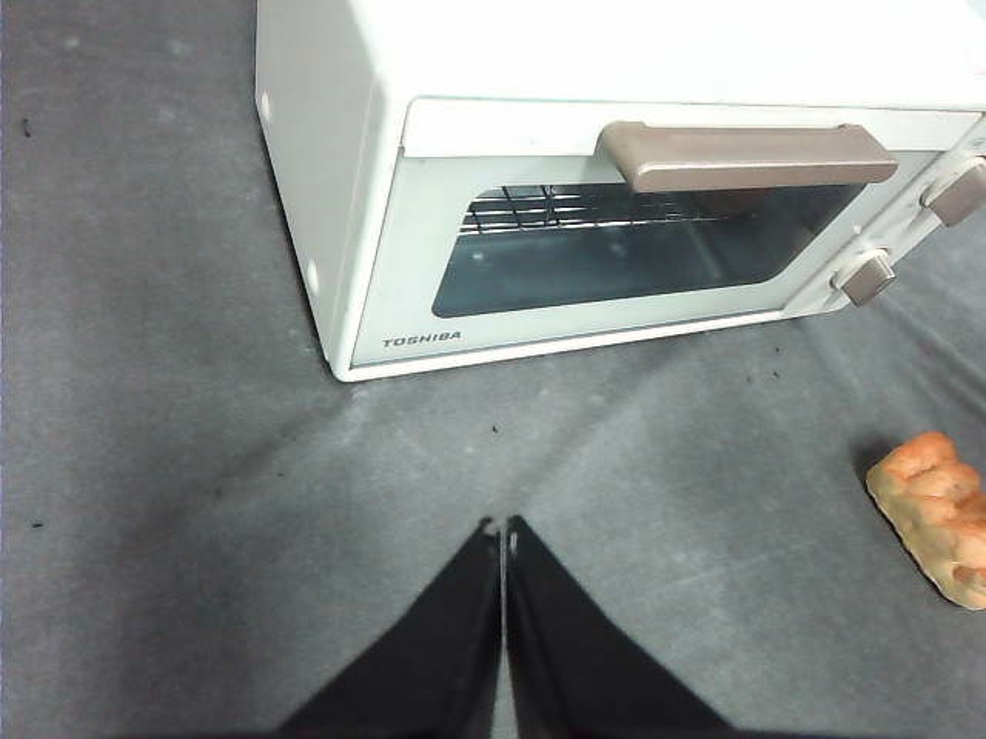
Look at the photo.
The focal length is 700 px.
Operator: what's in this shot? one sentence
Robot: A white Toshiba toaster oven with its door shut sits on a dark grey cloth-like surface, with a piece of bread partly in view at the right and dark gripper fingers at the bottom.
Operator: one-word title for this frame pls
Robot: Kitchenware
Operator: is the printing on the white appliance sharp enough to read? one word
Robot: Yes
Operator: What is the projected distance from the fingertips to the beige bar handle seen at 747,156 along the approach direction, in cm?
Robot: 16.3
